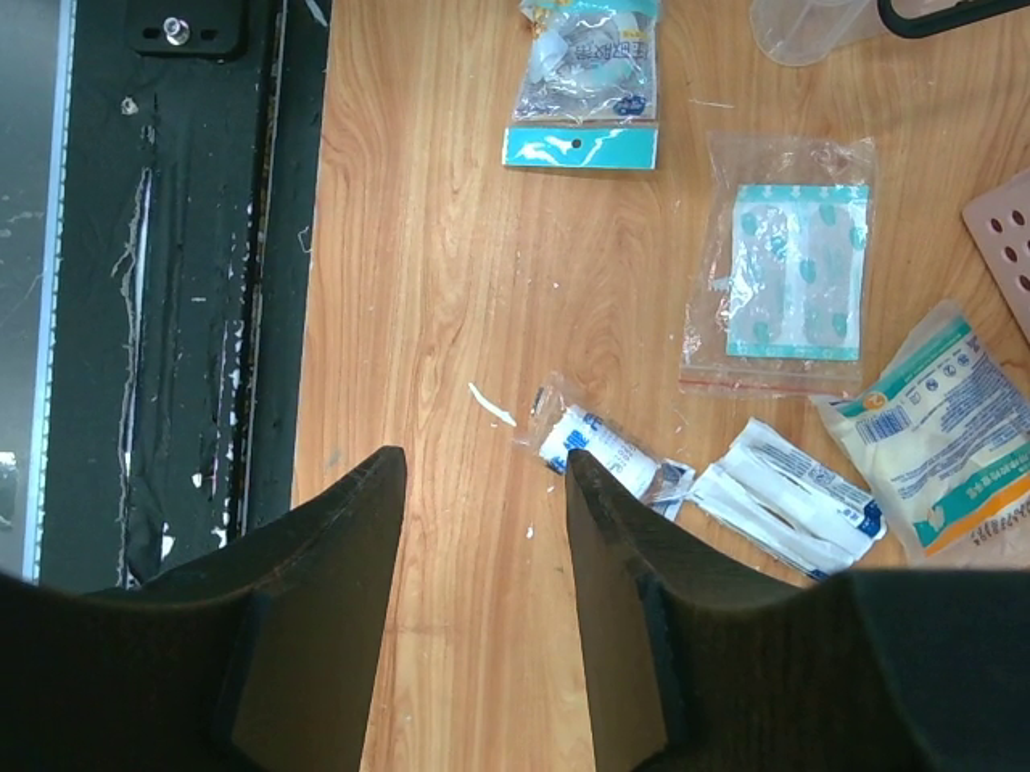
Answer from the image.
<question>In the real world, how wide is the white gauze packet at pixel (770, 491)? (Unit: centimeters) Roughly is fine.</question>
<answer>I'd estimate 5 cm.</answer>
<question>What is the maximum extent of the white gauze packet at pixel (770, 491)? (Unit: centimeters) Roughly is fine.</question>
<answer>Roughly 8 cm.</answer>
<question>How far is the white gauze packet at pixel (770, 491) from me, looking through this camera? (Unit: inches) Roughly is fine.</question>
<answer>It's about 12 in away.</answer>
